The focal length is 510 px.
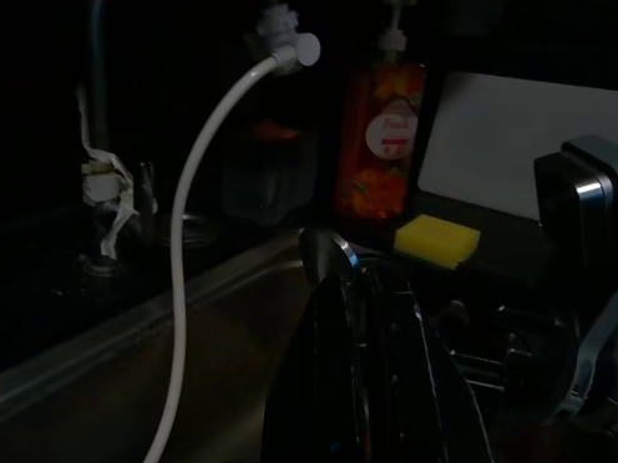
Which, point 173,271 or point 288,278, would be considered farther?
point 288,278

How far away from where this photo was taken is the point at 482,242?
25.23 inches

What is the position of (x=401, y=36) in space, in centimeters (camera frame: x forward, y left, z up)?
(56.8, -10.5, 22.0)

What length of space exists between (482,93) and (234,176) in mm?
354

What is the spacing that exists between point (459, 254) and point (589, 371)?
12.95 inches

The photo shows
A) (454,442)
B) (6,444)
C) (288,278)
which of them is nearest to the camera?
(454,442)

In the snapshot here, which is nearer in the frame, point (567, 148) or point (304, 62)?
point (567, 148)

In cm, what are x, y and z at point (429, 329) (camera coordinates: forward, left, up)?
(8.2, -1.9, -1.6)

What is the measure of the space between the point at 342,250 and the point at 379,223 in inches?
21.55

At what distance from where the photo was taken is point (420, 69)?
0.576 meters

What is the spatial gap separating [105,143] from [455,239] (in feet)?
1.193

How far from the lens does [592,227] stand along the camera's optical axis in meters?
0.202

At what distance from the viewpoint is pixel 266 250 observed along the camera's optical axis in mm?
558

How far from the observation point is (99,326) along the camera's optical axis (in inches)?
15.96

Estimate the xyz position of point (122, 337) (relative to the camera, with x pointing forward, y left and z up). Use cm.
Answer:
(41.0, 15.1, -8.7)

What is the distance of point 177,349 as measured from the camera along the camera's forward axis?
1.283 feet

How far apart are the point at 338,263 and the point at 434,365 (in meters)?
0.033

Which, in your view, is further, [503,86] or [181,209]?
[503,86]

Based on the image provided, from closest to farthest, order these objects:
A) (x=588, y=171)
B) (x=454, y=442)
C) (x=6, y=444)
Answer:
(x=454, y=442) → (x=588, y=171) → (x=6, y=444)

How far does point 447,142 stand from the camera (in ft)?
2.382

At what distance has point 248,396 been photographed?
54.9 cm

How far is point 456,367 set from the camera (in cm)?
7.6

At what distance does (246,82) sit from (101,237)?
0.183 metres
